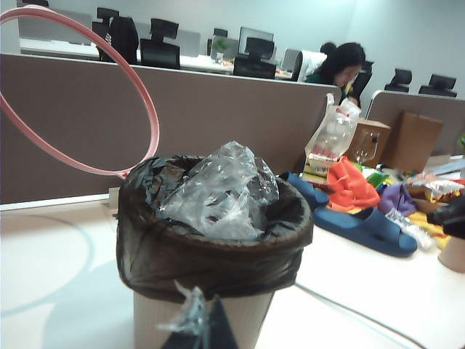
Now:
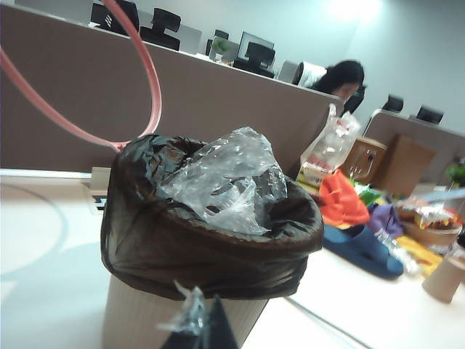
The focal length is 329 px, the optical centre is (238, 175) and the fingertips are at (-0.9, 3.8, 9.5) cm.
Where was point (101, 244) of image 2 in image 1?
[117, 264]
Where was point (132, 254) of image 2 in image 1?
[144, 270]
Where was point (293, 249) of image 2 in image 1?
[280, 247]
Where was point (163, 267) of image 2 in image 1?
[170, 278]
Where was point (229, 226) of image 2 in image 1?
[228, 232]
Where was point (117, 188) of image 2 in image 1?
[124, 214]
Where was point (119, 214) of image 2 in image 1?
[129, 237]
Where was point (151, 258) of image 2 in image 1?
[159, 271]
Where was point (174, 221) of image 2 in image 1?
[173, 238]
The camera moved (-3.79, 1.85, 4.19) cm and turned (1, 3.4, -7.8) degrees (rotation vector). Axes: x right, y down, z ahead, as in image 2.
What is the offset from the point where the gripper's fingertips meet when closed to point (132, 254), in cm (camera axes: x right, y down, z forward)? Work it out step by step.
In image 1: (144, 270)
Lens distortion: small
With the camera's turn undone = (144, 270) rotated by (-1, -3.4, 7.8) degrees = (109, 263)
Shift in x = 109 - 132 = -23 px
Pixels from centre = 109 - 238 = -129 px
Depth = (focal length × move right - pixels from centre × move ahead) / shift = (329 × (-3.79) - (-129) × 4.19) / (-23) = (-1246.91 - (-540.51)) / (-23) = -706.4 / (-23) = 30.7 cm
Right of the camera = (x - centre x) × depth / focal length = (132 - 238) × 30.7 / 329 = -9.9 cm
Down from the camera = (y - centre y) × depth / focal length = (254 - 175) × 30.7 / 329 = 7.4 cm
From the fingertips = (right, down, depth) - fingertips = (-9.9, 7.4, 30.7) - (-0.9, 3.8, 9.5) = (-9.0, 3.6, 21.2) cm
Between the fingers? no
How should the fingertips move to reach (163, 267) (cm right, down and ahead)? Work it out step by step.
In image 1: (170, 278)
Lens distortion: small
With the camera's turn undone = (170, 278) rotated by (-1, -3.4, 7.8) degrees = (135, 274)
Shift in x = 135 - 163 = -28 px
Pixels from centre = 135 - 238 = -103 px
Depth = (focal length × move right - pixels from centre × move ahead) / shift = (329 × (-3.79) - (-103) × 4.19) / (-28) = (-1246.91 - (-431.57)) / (-28) = -815.34 / (-28) = 29.1 cm
Right of the camera = (x - centre x) × depth / focal length = (163 - 238) × 29.1 / 329 = -6.6 cm
Down from the camera = (y - centre y) × depth / focal length = (267 - 175) × 29.1 / 329 = 8.1 cm
From the fingertips = (right, down, depth) - fingertips = (-6.6, 8.1, 29.1) - (-0.9, 3.8, 9.5) = (-5.7, 4.3, 19.6) cm
Between the fingers? no
